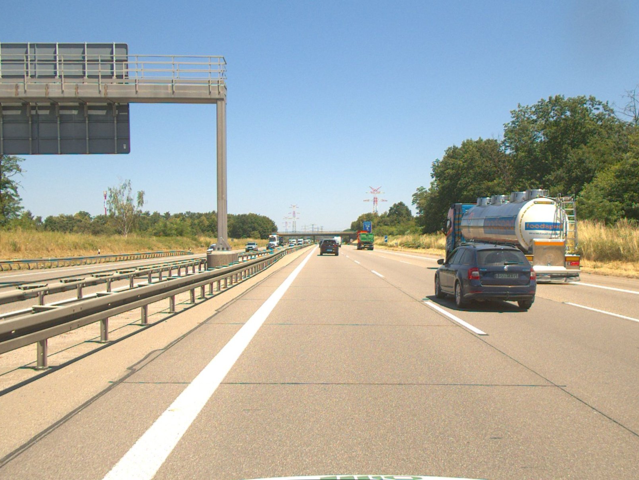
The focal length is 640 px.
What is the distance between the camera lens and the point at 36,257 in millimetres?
55453

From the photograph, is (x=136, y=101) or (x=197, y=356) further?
(x=136, y=101)

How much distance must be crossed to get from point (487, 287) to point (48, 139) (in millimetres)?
21758

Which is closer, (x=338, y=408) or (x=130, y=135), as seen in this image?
(x=338, y=408)

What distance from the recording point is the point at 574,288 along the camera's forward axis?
2174 centimetres

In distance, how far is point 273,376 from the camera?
23.7ft

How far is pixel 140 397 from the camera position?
6.40m

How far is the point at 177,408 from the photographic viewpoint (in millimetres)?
5925

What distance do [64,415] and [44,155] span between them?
979 inches

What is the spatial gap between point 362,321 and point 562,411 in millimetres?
6604

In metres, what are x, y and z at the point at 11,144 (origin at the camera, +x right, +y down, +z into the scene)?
(-13.21, -3.90, 28.06)

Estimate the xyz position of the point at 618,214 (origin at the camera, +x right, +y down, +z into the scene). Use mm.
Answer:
(25446, -2073, 54230)

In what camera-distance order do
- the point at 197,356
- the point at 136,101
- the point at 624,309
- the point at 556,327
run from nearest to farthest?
the point at 197,356 → the point at 556,327 → the point at 624,309 → the point at 136,101

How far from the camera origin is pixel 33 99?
1059 inches

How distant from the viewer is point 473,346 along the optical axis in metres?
9.47

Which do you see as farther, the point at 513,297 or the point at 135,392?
the point at 513,297

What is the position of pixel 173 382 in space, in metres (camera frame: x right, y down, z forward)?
(-1.57, 1.46, 7.00)

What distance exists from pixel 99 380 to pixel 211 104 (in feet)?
71.8

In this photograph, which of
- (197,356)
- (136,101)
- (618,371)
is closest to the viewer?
(618,371)

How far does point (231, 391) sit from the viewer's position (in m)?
6.60

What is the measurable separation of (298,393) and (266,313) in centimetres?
727

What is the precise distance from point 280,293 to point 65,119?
14.9m

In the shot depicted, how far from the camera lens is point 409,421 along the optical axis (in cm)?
555
